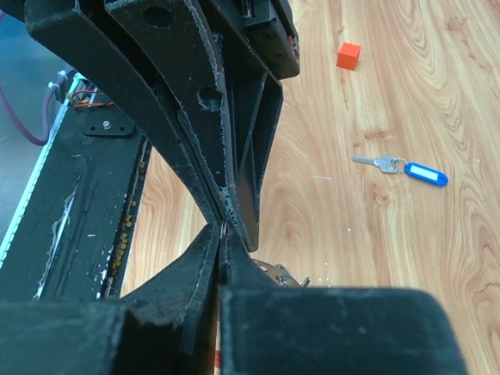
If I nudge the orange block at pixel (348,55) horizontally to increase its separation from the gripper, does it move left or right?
right

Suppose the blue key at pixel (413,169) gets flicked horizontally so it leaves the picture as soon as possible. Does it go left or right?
right

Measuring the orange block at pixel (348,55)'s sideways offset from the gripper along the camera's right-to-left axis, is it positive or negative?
negative

